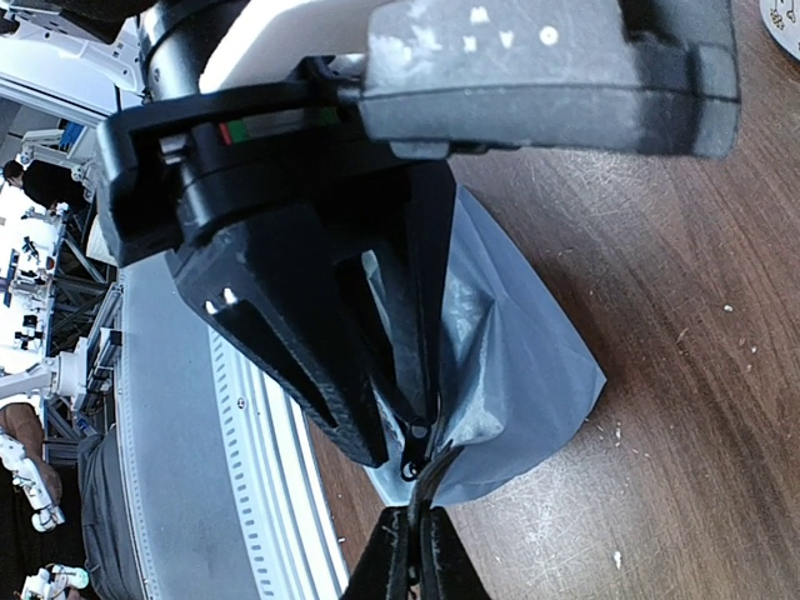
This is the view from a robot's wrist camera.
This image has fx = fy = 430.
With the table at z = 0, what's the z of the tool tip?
12.0 cm
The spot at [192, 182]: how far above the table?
17.6 cm
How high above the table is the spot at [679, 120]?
16.6 cm
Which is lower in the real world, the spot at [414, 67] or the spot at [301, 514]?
the spot at [301, 514]
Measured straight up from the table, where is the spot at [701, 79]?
16.8 cm
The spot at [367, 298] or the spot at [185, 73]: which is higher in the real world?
the spot at [185, 73]
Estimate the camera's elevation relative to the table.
20.2 cm
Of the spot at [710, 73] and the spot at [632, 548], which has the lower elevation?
the spot at [632, 548]
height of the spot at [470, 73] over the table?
17.0 cm
